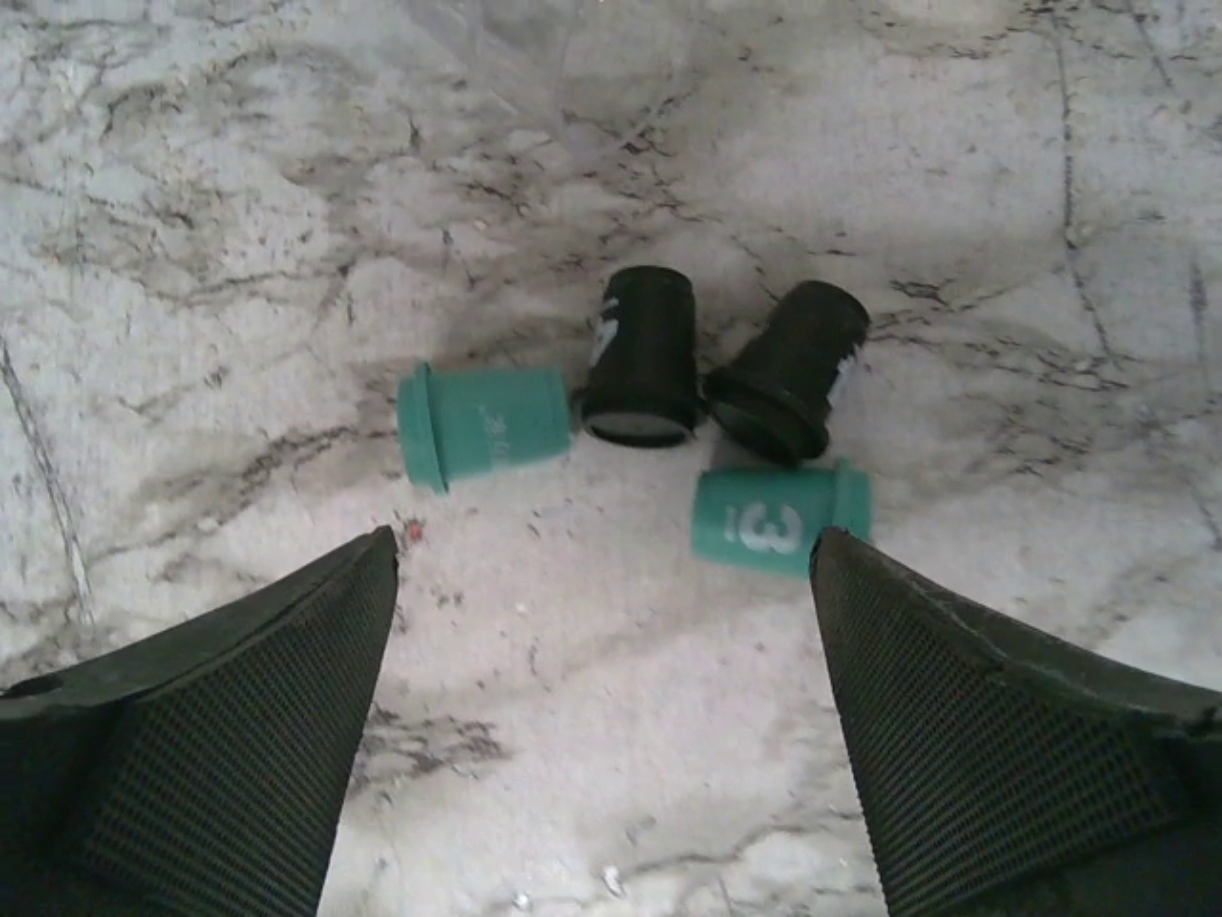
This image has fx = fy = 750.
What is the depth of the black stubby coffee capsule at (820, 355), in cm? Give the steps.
Real size: about 4.7 cm
Edges: (740, 443), (864, 308)
Size in pixels = sqrt((864 - 740)^2 + (443 - 308)^2) = 183 px
Distance from the camera = focal length * real size / size in pixels = 750 * 4.7 / 183 = 19.3 cm
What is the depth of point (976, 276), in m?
0.215
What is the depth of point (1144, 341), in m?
0.210
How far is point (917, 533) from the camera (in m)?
0.212
